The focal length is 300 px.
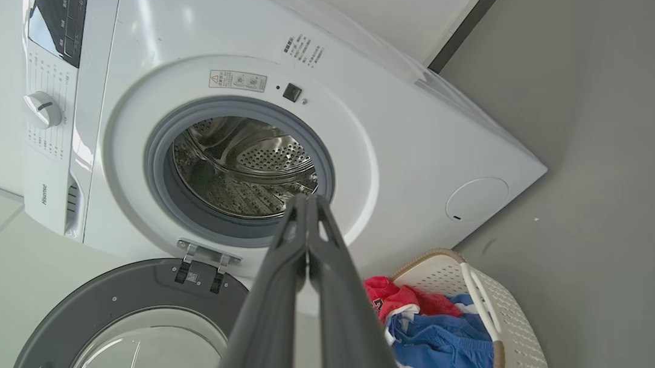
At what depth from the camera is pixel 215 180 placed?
0.866 m

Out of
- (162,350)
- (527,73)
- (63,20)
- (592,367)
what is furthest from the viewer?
(527,73)

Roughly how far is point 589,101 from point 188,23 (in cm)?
67.6

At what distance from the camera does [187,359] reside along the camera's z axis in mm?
534

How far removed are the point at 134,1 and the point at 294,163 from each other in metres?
0.623

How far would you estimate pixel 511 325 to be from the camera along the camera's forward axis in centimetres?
43.2

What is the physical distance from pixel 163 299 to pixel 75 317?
0.146m

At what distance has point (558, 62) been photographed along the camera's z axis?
64.9 cm

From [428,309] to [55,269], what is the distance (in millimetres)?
1368

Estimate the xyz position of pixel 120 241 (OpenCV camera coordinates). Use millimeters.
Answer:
(-431, 120, 585)

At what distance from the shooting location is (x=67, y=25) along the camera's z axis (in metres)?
0.352

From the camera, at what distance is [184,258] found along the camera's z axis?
635 millimetres

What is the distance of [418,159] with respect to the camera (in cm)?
50.8

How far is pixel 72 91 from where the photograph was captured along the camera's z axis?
40.2 cm

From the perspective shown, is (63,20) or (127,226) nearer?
(63,20)

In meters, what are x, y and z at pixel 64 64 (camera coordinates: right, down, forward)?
(-0.366, -0.167, 0.381)

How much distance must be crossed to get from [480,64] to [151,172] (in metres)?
0.874

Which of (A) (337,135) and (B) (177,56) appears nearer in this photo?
(B) (177,56)

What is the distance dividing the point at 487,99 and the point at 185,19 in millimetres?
722

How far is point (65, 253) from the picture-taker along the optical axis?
3.759 ft

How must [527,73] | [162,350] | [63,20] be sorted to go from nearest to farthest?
1. [63,20]
2. [162,350]
3. [527,73]

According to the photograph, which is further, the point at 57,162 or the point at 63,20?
the point at 57,162

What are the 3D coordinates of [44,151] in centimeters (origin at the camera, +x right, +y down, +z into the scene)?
(-48.4, -5.6, 46.4)
